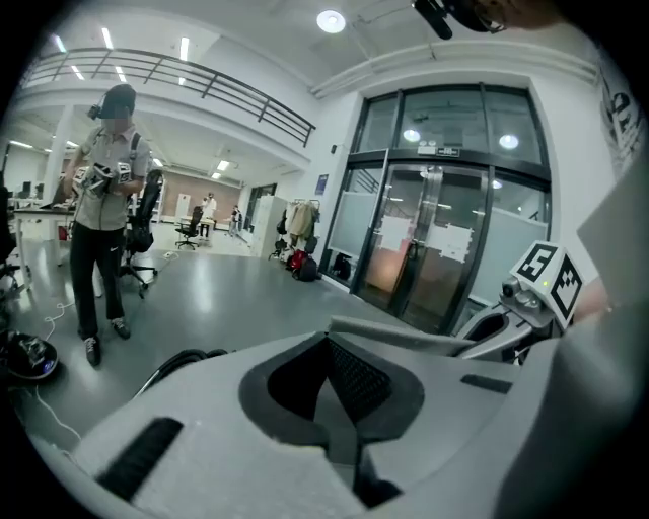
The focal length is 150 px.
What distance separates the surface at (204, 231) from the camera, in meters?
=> Depth: 5.06 m.
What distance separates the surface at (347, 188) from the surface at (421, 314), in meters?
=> Straight line: 2.83 m.
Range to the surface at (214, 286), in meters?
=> About 1.71 m.
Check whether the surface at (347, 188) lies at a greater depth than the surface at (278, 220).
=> no
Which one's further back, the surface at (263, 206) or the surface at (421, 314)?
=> The surface at (263, 206) is deeper.
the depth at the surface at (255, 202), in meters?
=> I'd say 6.76 m.
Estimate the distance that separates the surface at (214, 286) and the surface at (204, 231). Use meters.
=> They're about 4.90 m apart.
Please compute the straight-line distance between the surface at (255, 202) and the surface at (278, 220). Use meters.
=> About 3.86 m apart.
